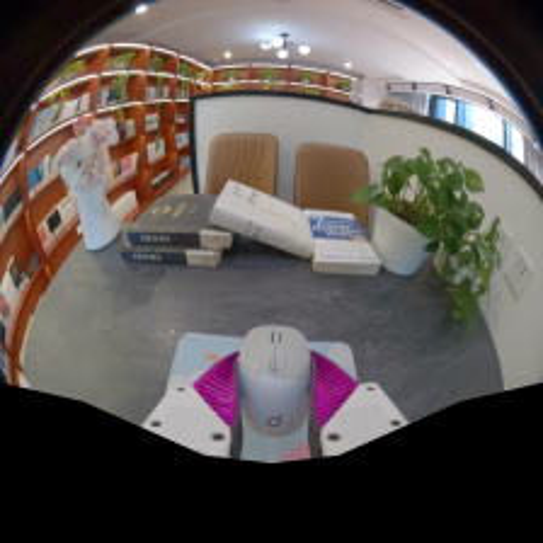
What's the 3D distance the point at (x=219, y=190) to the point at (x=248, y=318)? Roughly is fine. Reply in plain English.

Around 1057 millimetres, point to point.

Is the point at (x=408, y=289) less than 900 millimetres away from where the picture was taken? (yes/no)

Yes.

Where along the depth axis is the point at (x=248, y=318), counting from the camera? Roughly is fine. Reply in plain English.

322 millimetres, roughly.

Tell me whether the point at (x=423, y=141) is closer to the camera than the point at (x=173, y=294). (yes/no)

No.

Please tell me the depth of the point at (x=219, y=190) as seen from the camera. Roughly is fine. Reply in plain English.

The point at (x=219, y=190) sits about 1177 millimetres away.

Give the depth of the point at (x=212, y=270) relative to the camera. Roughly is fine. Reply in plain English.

The point at (x=212, y=270) sits about 395 millimetres away.

